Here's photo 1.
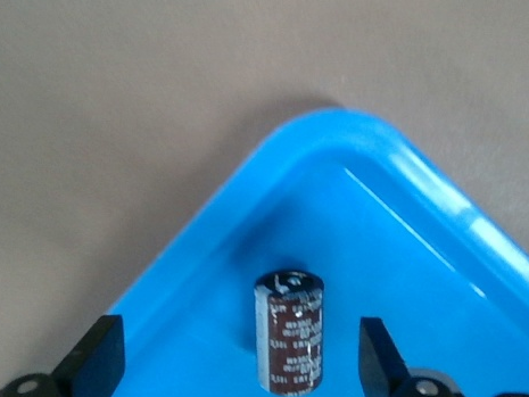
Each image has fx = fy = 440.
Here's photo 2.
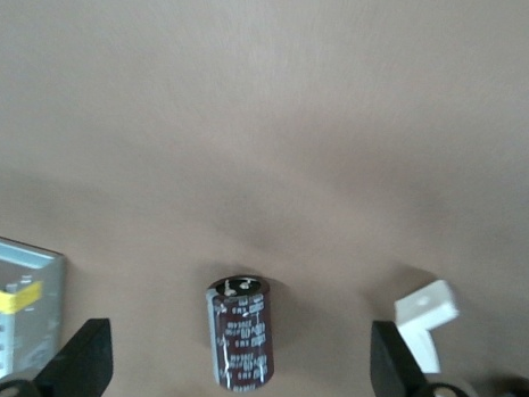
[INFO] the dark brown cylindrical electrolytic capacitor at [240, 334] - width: 0.028 m.
